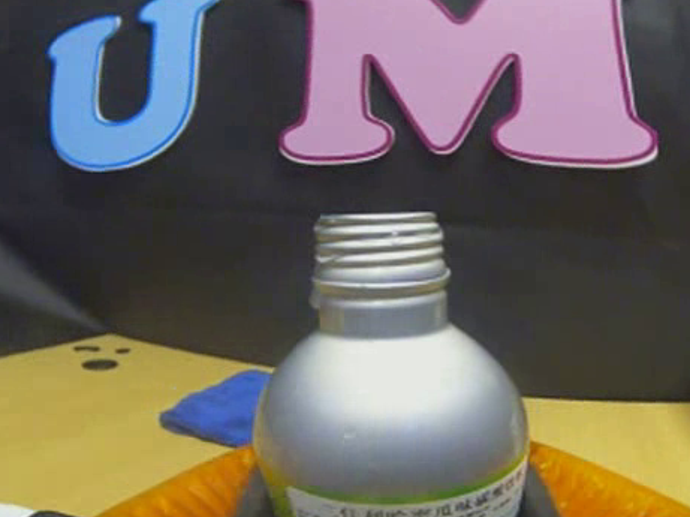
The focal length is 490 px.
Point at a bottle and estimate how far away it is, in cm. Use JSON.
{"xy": [388, 427], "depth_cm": 9.4}
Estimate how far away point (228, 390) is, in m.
0.502
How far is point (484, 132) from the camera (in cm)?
44.1
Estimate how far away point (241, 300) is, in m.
0.589
